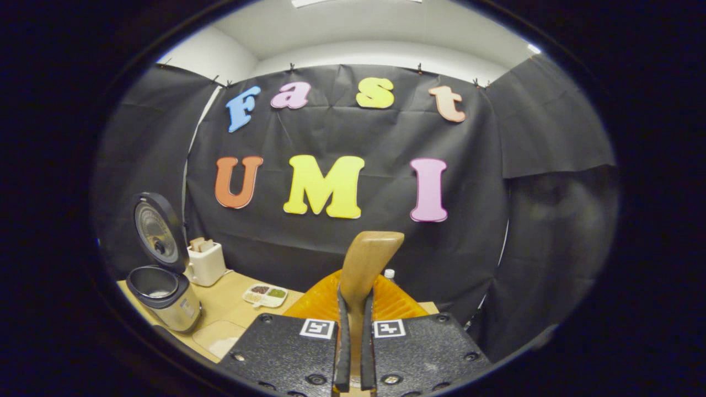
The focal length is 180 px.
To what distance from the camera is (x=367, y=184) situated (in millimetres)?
772

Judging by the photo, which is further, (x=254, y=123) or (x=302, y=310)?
(x=254, y=123)

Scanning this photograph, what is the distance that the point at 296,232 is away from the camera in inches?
29.96

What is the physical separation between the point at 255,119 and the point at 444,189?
1.085m

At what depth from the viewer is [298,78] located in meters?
0.802

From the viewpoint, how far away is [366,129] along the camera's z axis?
788 millimetres

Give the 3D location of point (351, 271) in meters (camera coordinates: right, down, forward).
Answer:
(-0.001, 0.045, 0.095)

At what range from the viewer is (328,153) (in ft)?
2.609

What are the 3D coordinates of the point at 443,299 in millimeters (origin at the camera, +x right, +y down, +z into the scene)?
(471, 583, 714)

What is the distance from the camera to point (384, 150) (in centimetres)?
78.0

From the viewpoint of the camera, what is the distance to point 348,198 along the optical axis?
2.525 ft

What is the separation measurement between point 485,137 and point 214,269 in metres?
1.515

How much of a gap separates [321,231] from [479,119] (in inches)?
42.86

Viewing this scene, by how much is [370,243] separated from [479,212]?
2.822 feet

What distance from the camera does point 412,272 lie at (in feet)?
2.399

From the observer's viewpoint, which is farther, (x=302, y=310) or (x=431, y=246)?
(x=431, y=246)

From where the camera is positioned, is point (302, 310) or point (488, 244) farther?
point (488, 244)

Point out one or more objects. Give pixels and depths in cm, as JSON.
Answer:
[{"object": "wooden spoon", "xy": [364, 264], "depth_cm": 9.4}]
